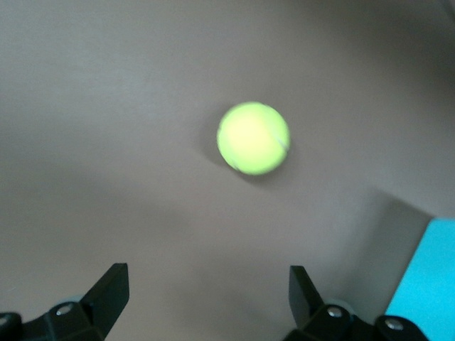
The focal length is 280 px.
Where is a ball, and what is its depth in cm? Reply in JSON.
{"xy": [254, 138], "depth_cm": 25.0}
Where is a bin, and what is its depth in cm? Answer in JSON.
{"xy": [434, 285], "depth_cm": 25.1}
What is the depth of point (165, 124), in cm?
29.3
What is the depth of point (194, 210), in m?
0.292
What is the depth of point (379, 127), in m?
0.297
